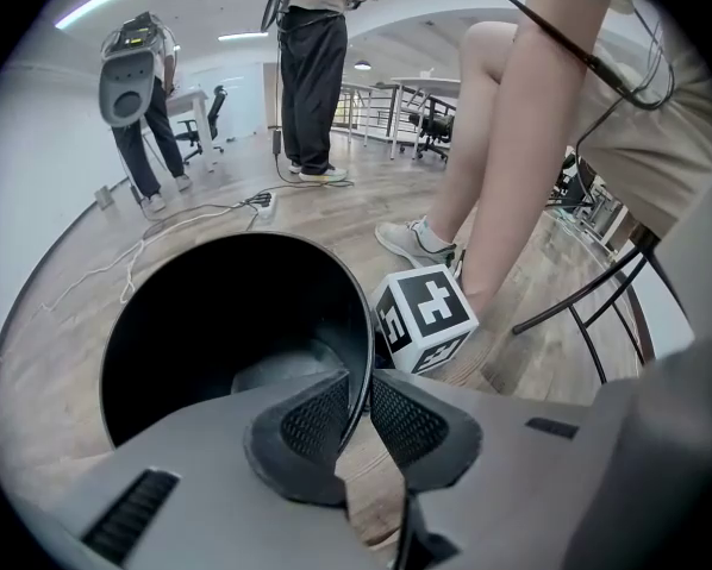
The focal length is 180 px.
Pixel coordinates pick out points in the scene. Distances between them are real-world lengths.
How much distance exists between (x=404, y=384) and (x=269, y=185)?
46.14 inches

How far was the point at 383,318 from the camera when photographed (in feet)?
0.566

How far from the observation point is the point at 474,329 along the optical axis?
0.134 metres

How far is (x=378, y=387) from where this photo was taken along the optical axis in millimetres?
97

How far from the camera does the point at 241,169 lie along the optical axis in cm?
118.2

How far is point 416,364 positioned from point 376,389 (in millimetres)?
57

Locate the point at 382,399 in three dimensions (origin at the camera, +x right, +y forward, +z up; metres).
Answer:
(0.015, 0.094, -0.066)

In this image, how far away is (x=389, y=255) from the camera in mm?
552

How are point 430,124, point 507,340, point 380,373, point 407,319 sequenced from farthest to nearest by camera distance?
point 430,124, point 507,340, point 407,319, point 380,373

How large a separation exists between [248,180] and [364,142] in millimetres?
1783

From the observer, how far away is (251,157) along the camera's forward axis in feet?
4.801

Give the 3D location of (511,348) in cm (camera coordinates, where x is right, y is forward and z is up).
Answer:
(39.6, 36.0, -16.3)

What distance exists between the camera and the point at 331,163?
3.994 ft

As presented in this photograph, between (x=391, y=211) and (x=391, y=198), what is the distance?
0.494 feet

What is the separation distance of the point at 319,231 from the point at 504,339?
0.653 meters

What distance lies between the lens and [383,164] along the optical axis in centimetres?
128.8

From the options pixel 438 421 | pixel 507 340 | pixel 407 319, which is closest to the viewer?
pixel 438 421

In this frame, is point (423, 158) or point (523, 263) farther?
point (423, 158)

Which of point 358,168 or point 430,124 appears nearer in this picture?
point 358,168

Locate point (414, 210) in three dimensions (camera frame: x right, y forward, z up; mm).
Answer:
(273, 774, 349)

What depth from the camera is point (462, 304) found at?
139 millimetres

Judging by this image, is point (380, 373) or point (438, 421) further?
point (380, 373)

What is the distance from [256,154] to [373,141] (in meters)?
1.669
